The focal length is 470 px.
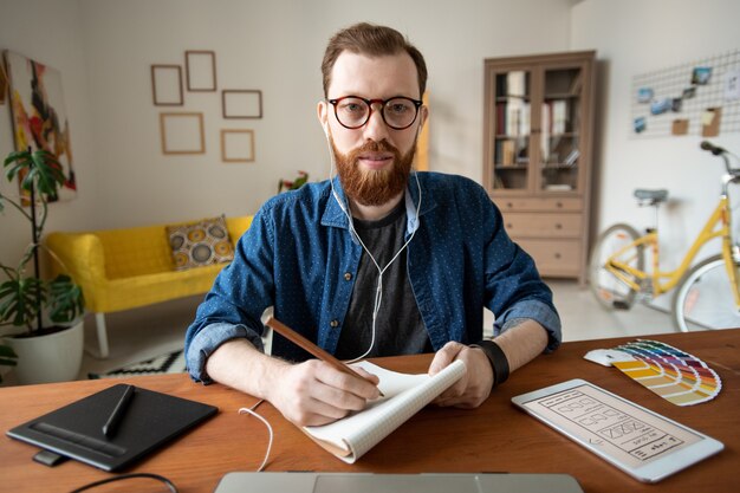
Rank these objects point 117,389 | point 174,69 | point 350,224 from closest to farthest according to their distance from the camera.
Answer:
point 117,389
point 350,224
point 174,69

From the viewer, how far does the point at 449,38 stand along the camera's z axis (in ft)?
15.6

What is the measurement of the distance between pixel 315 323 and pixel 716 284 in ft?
10.0

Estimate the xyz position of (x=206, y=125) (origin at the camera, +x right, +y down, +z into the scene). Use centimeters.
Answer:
(-155, -114, 443)

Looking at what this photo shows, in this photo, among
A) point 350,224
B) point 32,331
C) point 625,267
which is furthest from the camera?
point 625,267

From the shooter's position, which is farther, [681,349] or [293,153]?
[293,153]

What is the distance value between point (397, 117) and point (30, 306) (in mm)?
2504

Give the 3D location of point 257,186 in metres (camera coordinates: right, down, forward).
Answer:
(-1.12, -0.60, 4.63)

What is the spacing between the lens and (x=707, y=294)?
3115 mm

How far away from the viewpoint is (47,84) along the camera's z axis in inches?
134

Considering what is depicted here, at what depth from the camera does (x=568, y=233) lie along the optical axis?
171 inches

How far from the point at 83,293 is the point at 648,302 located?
3.98 m

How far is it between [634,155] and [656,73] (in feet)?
2.10

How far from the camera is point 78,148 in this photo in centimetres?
390

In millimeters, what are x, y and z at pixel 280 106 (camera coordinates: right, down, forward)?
(-875, -1368, 4582)

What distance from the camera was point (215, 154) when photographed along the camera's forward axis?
4.50 m

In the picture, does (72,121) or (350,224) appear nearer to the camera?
(350,224)

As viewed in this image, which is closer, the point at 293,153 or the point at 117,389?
the point at 117,389

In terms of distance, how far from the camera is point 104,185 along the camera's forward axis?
14.0 ft

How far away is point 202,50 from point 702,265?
14.2ft

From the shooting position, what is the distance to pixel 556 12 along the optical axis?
4.72m

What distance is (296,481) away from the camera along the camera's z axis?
1.80 ft

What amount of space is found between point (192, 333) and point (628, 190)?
4.01 meters
